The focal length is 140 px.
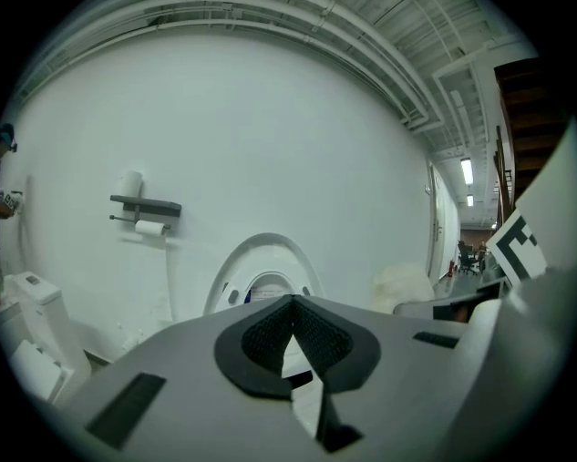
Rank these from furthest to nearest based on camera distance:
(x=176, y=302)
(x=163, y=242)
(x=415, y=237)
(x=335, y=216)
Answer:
1. (x=415, y=237)
2. (x=335, y=216)
3. (x=176, y=302)
4. (x=163, y=242)

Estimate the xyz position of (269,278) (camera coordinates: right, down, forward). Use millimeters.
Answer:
(-63, 157, 439)

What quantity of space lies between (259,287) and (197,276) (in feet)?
0.934

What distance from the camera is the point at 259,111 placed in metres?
0.558

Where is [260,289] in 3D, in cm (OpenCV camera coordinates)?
(-9.1, 18.9, 42.0)

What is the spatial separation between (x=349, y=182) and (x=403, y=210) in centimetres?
74.7

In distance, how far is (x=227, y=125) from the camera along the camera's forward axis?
0.507 m

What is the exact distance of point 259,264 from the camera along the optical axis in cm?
40.5

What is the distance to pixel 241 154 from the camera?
0.539 meters

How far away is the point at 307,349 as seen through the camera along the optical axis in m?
0.084

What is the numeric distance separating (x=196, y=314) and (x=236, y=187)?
22.86 inches

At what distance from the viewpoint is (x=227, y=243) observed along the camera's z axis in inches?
20.88

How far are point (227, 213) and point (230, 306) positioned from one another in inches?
13.94

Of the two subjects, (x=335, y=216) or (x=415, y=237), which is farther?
(x=415, y=237)

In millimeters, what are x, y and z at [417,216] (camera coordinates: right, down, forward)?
(1420, -161, 1184)

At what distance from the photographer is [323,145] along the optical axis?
0.697 meters

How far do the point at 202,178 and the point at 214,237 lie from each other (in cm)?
24.8

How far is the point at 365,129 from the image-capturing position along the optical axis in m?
0.856

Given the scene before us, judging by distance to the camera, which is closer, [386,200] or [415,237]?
[386,200]

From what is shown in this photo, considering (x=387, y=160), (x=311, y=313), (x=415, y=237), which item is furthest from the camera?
(x=415, y=237)

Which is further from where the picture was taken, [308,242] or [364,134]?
[364,134]

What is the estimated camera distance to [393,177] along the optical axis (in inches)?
38.53

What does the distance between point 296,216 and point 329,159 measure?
15.78 inches
